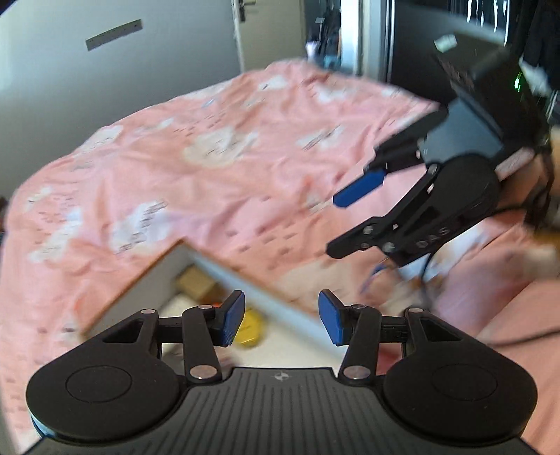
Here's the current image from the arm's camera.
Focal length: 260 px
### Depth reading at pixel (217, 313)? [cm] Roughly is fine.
That's 10 centimetres.

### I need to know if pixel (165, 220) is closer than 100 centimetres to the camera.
Yep.

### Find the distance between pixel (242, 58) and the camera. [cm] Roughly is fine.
It's roughly 186 centimetres from the lens.

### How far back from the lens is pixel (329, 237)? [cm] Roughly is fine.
About 48 centimetres from the camera.

